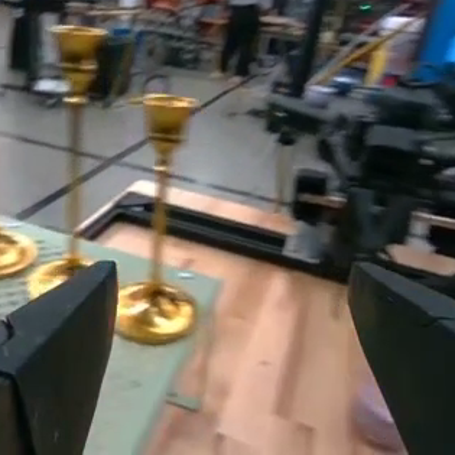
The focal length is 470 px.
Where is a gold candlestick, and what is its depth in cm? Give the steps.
Location: (155, 319)
Endpoints: (157, 94), (157, 344)
Apparent size = 344 - 94 = 250 px
True size ~ 16.3 cm
Distance = focal length * true size / apparent size = 470 * 16.3 / 250 = 30.6 cm
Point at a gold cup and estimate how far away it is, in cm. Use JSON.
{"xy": [78, 38], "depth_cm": 27.8}
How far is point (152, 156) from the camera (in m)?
3.486
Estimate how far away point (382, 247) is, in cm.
44.8
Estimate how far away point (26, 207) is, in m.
2.550
